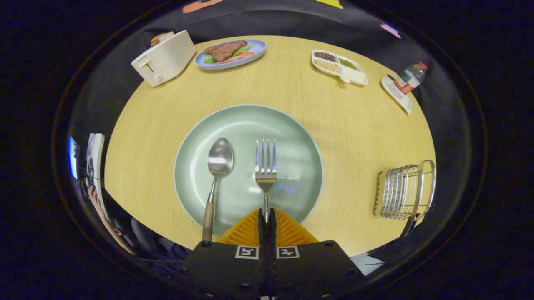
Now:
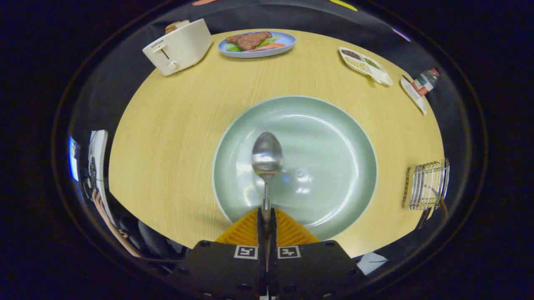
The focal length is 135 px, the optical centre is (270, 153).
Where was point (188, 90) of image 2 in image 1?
[168, 101]
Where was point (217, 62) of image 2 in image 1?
[194, 74]
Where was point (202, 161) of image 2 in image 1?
[174, 163]
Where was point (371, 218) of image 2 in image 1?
[331, 221]
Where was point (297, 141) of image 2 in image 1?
[247, 146]
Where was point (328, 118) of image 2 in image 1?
[278, 124]
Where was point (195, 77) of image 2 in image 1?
[175, 88]
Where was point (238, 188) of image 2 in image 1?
[198, 185]
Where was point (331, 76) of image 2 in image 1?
[295, 81]
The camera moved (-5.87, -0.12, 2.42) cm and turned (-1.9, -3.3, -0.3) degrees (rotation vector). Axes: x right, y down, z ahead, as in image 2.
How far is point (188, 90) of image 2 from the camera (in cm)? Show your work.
In image 1: (168, 101)
Lens distortion: too large to triangulate
Depth ≈ 21.2 cm
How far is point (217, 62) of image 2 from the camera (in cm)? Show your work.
In image 1: (194, 74)
Lens distortion: too large to triangulate
Depth ≈ 23.4 cm
